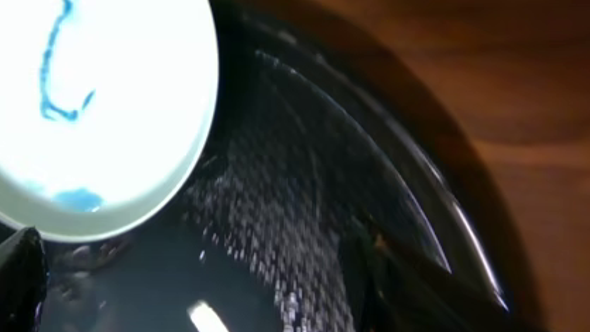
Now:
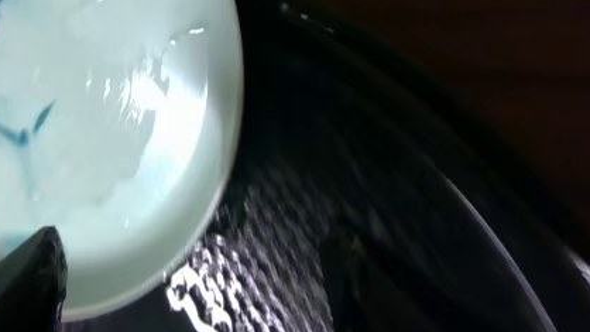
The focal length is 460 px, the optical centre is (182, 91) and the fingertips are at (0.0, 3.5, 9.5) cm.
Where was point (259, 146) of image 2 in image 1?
[236, 112]
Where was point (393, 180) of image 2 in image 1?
[322, 128]
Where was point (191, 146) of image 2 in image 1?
[189, 116]
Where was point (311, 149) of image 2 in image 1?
[270, 112]
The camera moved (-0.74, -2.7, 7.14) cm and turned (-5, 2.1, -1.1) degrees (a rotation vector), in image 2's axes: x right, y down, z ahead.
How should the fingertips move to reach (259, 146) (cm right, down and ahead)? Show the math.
In image 1: (236, 112)
Lens distortion: small
Without the rotation = (236, 112) rotated by (5, -2.1, 1.1) degrees = (219, 73)
Parallax in y = 73 - 146 = -73 px
Pixels from centre = 73 - 91 = -18 px
Depth = (focal length * move down - pixels from centre * move ahead) / parallax = (460 * (-2.7) - (-18) * 7.14) / (-73) = (-1242 - (-128.52)) / (-73) = -1113.48 / (-73) = 15.3 cm
Right of the camera = (x - centre x) * depth / focal length = (259 - 182) * 15.3 / 460 = 2.6 cm
Down from the camera = (y - centre y) * depth / focal length = (146 - 91) * 15.3 / 460 = 1.8 cm
Offset = (right, down, depth) - fingertips = (2.6, 1.8, 15.3) - (0.0, 3.5, 9.5) = (2.6, -1.7, 5.8) cm
Between the fingers? no
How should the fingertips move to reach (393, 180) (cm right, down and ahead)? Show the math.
In image 1: (322, 128)
Lens distortion: small
Without the rotation = (322, 128) rotated by (5, -2.1, 1.1) degrees = (303, 90)
Parallax in x = 303 - 393 = -90 px
Pixels from centre = 303 - 182 = 121 px
Depth = (focal length * move right - pixels from centre * move ahead) / parallax = (460 * (-0.74) - 121 * 7.14) / (-90) = (-340.4 - 863.94) / (-90) = -1204.34 / (-90) = 13.4 cm
Right of the camera = (x - centre x) * depth / focal length = (393 - 182) * 13.4 / 460 = 6.1 cm
Down from the camera = (y - centre y) * depth / focal length = (180 - 91) * 13.4 / 460 = 2.6 cm
Offset = (right, down, depth) - fingertips = (6.1, 2.6, 13.4) - (0.0, 3.5, 9.5) = (6.1, -0.9, 3.9) cm
Between the fingers? no
